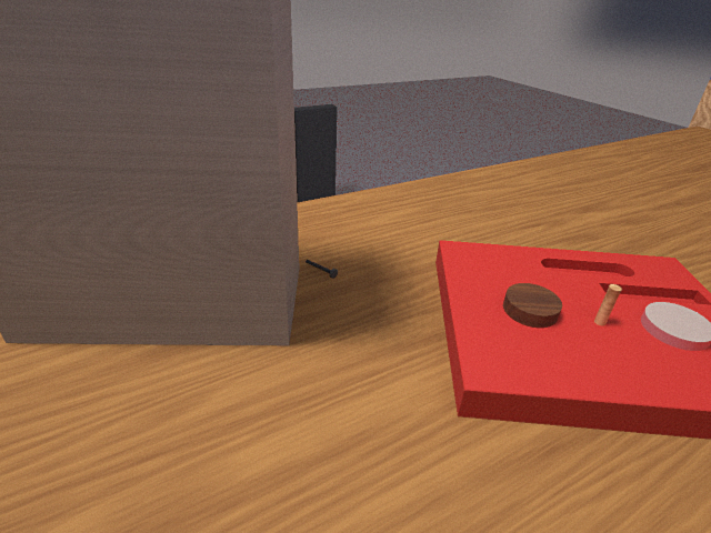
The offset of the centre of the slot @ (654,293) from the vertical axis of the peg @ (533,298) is 90 mm.
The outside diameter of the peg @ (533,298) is 31 mm.
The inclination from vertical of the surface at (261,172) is 0°.
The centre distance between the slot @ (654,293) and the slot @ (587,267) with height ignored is 42 mm.
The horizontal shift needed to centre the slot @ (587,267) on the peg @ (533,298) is 76 mm.
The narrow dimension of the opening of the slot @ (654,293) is 15 mm.
